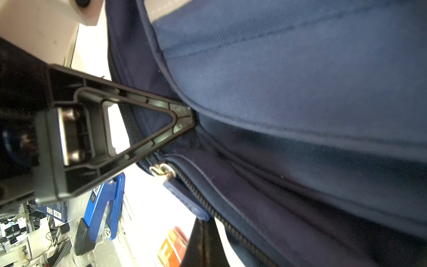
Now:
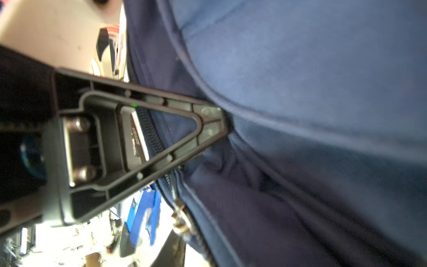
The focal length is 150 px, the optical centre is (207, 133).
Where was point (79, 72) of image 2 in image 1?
moved
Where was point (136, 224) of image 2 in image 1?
[96, 218]
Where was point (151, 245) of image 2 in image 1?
[111, 239]
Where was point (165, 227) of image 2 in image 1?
[129, 217]
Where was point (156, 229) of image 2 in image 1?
[118, 221]
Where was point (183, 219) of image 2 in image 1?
moved
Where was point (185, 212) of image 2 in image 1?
moved
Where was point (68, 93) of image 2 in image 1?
moved
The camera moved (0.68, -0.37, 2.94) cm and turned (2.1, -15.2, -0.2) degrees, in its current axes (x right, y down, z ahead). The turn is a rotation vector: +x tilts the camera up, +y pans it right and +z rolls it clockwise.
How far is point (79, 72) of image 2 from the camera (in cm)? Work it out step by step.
Match in image 1: it moved, so can't triangulate
Depth by eye ≈ 7.5 cm
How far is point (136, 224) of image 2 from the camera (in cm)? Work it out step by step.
Match in image 1: (96, 218)
Lens distortion: small, but non-square pixels can throw off triangulation
Depth by eye ≈ 26.4 cm
